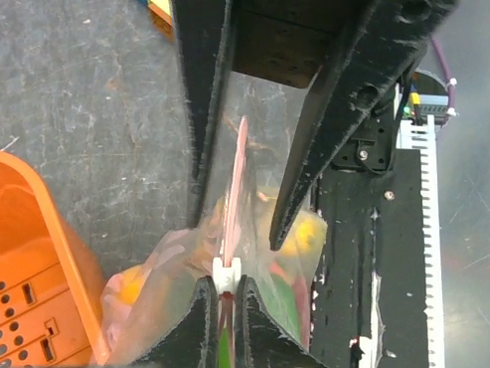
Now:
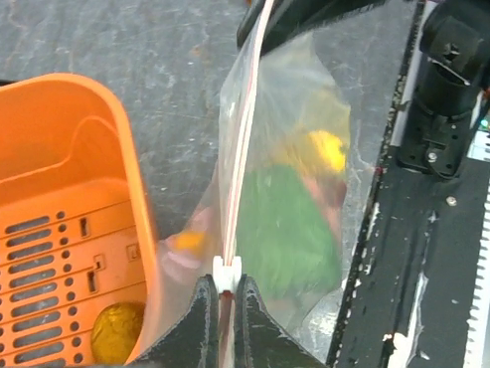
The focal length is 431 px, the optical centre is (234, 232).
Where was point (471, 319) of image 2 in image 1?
[428, 308]
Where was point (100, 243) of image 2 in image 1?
[49, 307]
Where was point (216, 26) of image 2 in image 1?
[127, 54]
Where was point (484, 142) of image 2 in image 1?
[409, 130]
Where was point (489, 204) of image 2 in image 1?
[425, 191]
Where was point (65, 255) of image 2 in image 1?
[13, 327]
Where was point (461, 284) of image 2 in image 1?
[413, 276]
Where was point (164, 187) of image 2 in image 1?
[105, 233]
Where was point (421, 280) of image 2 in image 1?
[375, 280]
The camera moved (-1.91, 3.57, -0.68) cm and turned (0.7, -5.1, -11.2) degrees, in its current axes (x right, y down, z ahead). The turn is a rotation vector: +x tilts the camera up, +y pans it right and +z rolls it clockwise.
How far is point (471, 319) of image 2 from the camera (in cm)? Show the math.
Match in image 1: (428, 308)
Lens distortion: small
Without the rotation = (428, 308) rotated by (-0.7, 5.1, 11.2) degrees = (456, 359)
Shift in y = 359 − 319 = 40 px
Pixels from centre = 359 − 232 = 127 px
Depth = (focal length × move down − pixels from centre × move ahead) ÷ shift = (431 × 3.57 − 127 × (-0.68)) ÷ 40 = (1538.67 − (-86.36)) ÷ 40 = 1625.03 ÷ 40 = 40.6 cm
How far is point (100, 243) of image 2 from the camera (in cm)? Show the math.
Match in image 1: (49, 307)
Lens distortion: small
Without the rotation = (49, 307) rotated by (-0.7, 5.1, 11.2) degrees = (81, 277)
Shift in y = 277 − 243 = 34 px
Pixels from centre = 277 − 232 = 45 px
Depth = (focal length × move down − pixels from centre × move ahead) ÷ shift = (431 × 3.57 − 45 × (-0.68)) ÷ 34 = (1538.67 − (-30.6)) ÷ 34 = 1569.27 ÷ 34 = 46.2 cm
